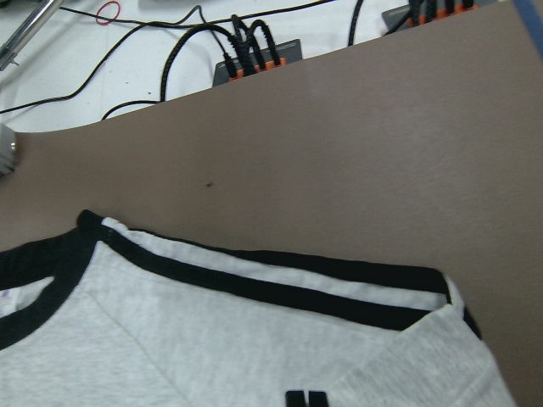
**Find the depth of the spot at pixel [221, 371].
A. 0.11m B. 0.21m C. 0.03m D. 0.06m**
B

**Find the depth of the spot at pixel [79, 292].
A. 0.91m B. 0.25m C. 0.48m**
B

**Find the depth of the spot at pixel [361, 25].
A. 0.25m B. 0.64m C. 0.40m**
C

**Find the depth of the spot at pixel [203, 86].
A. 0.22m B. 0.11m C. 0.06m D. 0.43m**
D

